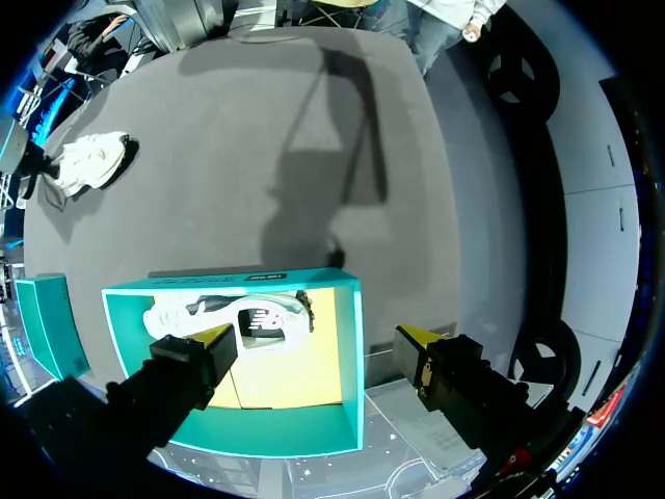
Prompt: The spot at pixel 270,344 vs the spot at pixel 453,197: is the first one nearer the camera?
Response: Yes.

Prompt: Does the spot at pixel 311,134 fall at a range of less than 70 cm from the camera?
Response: Yes.

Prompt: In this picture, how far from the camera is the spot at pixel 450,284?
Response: Approximately 41.0 cm.

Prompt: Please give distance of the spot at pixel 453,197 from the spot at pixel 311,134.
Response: Approximately 32.0 cm.

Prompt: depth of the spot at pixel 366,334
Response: Approximately 38.7 cm.

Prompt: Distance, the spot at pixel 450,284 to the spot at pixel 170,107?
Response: Approximately 72.9 cm.

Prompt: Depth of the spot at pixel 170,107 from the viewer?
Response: Approximately 32.2 cm.

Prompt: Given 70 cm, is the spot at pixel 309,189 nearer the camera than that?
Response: Yes.

